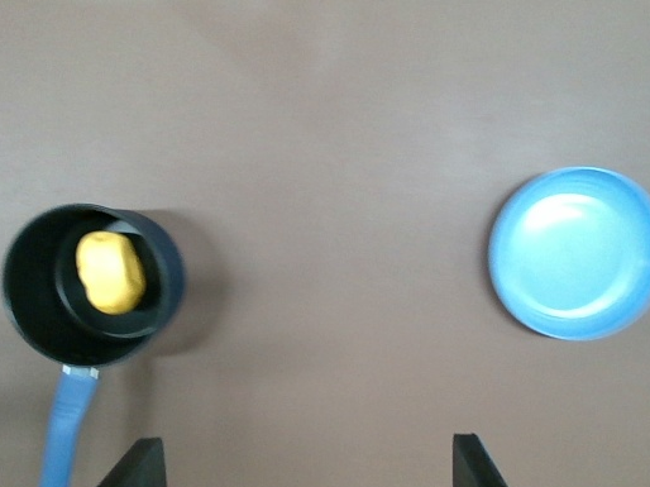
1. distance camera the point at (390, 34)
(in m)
0.559 m
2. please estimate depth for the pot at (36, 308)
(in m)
0.554 m
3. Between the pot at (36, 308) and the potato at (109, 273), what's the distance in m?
0.100 m
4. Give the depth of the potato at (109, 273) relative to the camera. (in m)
0.538 m
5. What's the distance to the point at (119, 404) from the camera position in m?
0.600 m
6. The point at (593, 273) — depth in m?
0.555 m
